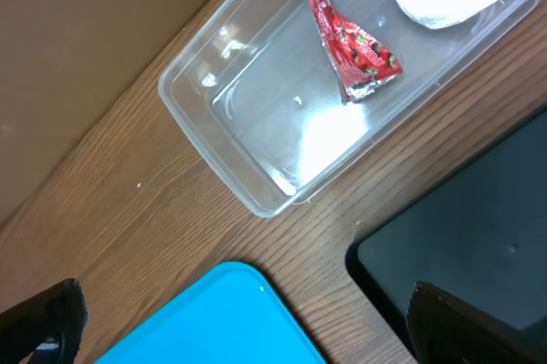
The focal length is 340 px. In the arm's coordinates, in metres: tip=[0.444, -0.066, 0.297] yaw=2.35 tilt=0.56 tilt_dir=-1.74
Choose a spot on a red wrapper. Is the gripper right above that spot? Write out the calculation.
Red wrapper: at (352, 45)
Where the gripper would land: (338, 210)
Gap right in the image ≈ 0.016 m
Gap up in the image ≈ 0.177 m
Image right, in the arm's axes = (cos(yaw), sin(yaw)) = (cos(2.35), sin(2.35)) = (-0.703, 0.711)
Image up, in the arm's axes = (-sin(yaw), cos(yaw)) = (-0.711, -0.703)
Move = gap right × image right + gap up × image up = 0.016 × (-0.703, 0.711) + 0.177 × (-0.711, -0.703) = (-0.137, -0.113) m
Goal = tip + move = (0.444, -0.066) + (-0.137, -0.113) = (0.307, -0.179) m
Distance to move = √((-0.137)² + (-0.113)²) = 0.178 m
Lined up (within 0.02 m)? 0.178 ≥ 0.02, so no
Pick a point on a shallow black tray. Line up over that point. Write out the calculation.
Shallow black tray: at (499, 239)
Where the gripper would land: (338, 210)
Gap right in the image ≈ 0.151 m
Gap up in the image ≈ -0.022 m
Image right, in the arm's axes = (cos(yaw), sin(yaw)) = (cos(2.35), sin(2.35)) = (-0.703, 0.711)
Image up, in the arm's axes = (-sin(yaw), cos(yaw)) = (-0.711, -0.703)
Move = gap right × image right + gap up × image up = 0.151 × (-0.703, 0.711) + (-0.022) × (-0.711, -0.703) = (-0.091, 0.123) m
Goal = tip + move = (0.444, -0.066) + (-0.091, 0.123) = (0.353, 0.057) m
Distance to move = √((-0.091)² + 0.123²) = 0.153 m
Lined up to begin with (within 0.02 m)? 0.153 ≥ 0.02, so no
